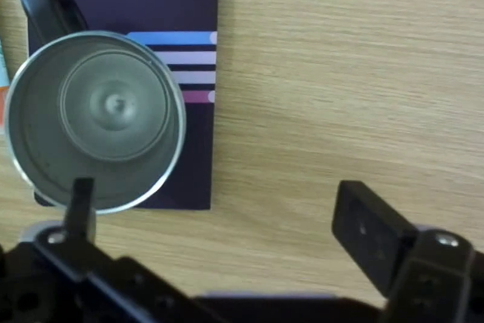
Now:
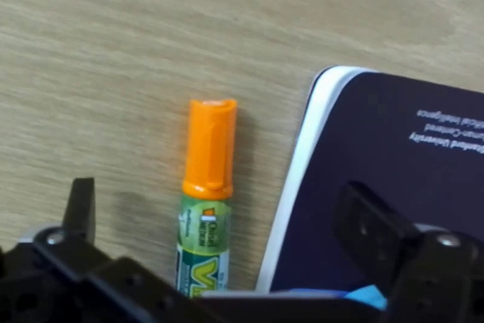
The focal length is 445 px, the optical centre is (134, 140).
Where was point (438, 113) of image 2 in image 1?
out of view
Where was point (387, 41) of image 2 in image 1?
out of view
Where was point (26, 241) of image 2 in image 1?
on the gripper
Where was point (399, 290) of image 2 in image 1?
on the gripper
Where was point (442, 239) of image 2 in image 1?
on the gripper
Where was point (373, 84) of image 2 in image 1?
out of view
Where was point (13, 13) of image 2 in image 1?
out of view
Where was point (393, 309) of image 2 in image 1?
on the gripper
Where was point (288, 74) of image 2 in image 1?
out of view
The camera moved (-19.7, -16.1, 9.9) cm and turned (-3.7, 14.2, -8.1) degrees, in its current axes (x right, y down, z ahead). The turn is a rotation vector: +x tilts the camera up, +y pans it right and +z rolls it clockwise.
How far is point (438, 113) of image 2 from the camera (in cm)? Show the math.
In image 1: out of view, so can't triangulate
Depth ≈ 18.1 cm
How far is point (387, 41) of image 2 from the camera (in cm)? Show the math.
In image 1: out of view, so can't triangulate
Depth ≈ 18.1 cm
